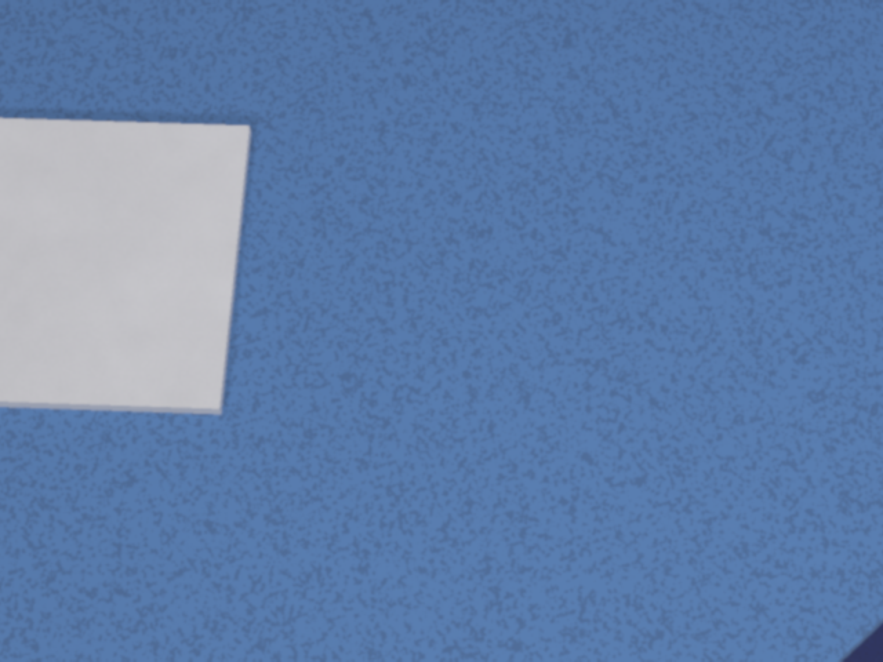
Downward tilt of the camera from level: 66 degrees
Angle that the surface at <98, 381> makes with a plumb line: 90 degrees
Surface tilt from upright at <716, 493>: 90 degrees
